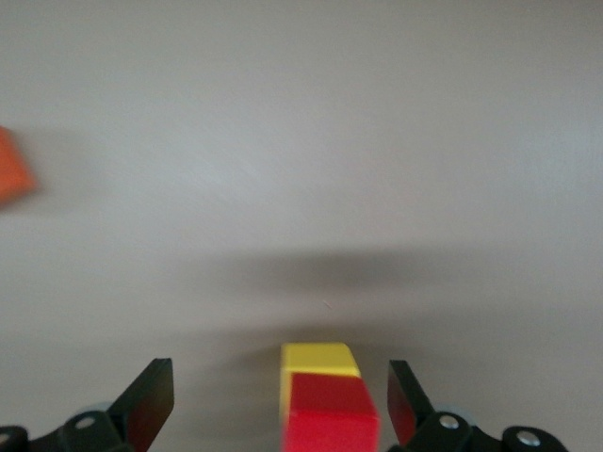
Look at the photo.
Operator: Which one's nearer to the gripper jaws — the yellow block at x=330, y=358 or the red block at x=334, y=416?
Robot: the red block
